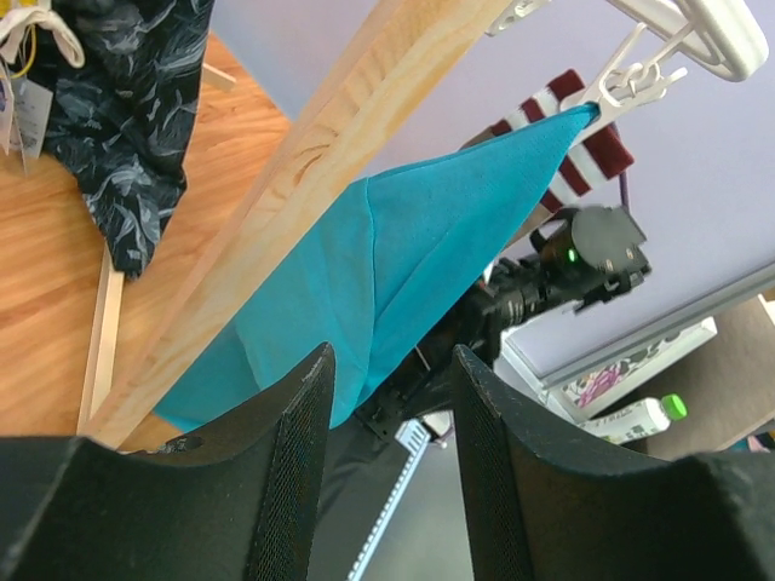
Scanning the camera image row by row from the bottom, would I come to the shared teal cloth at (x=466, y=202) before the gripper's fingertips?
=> No.
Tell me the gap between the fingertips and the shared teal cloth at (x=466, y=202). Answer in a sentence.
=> The gap between the jaw tips and the shared teal cloth is about 131 millimetres.
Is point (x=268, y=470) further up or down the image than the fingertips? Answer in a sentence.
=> In the image, point (x=268, y=470) appears further down.
